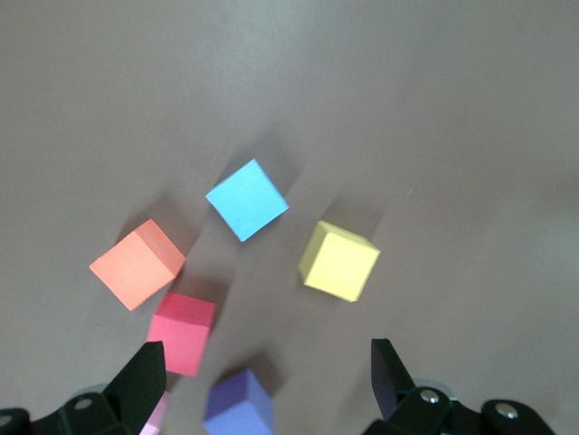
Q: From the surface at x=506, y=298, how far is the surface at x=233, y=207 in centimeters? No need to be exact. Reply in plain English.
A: That's roughly 39 centimeters.
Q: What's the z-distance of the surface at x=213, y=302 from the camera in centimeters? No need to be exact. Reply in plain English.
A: That's 43 centimeters.
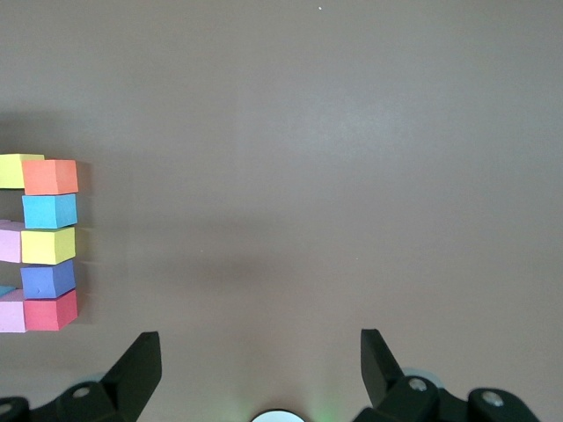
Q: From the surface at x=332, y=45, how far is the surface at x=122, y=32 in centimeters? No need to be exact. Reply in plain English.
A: That's roughly 39 centimeters.
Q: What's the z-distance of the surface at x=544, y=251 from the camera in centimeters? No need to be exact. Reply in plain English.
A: That's 66 centimeters.
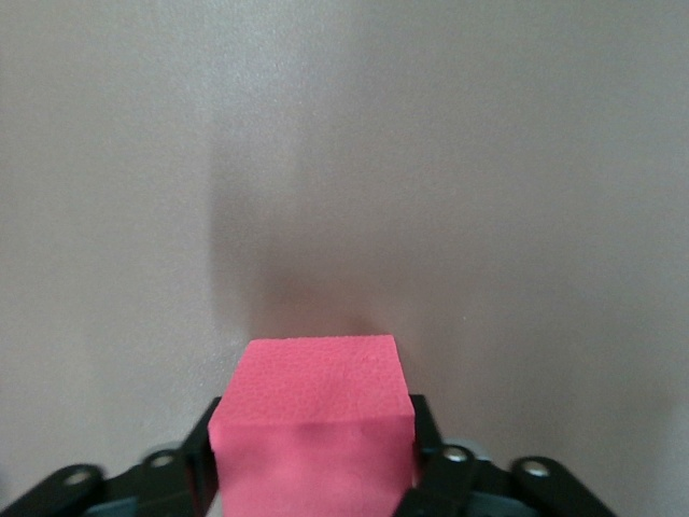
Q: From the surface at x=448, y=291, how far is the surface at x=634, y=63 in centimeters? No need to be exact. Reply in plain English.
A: That's roughly 11 centimeters.
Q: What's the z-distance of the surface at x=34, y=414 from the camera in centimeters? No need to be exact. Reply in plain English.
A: That's 18 centimeters.
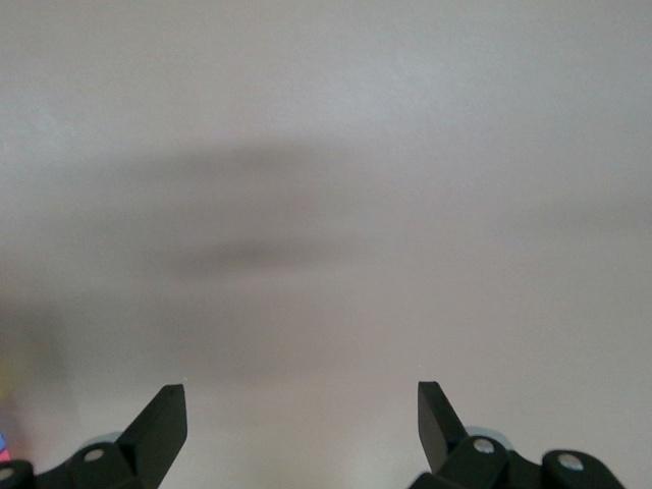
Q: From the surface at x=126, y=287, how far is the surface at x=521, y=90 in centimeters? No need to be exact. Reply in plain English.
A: That's roughly 50 centimeters.
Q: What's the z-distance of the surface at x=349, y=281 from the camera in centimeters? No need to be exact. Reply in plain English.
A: That's 48 centimeters.
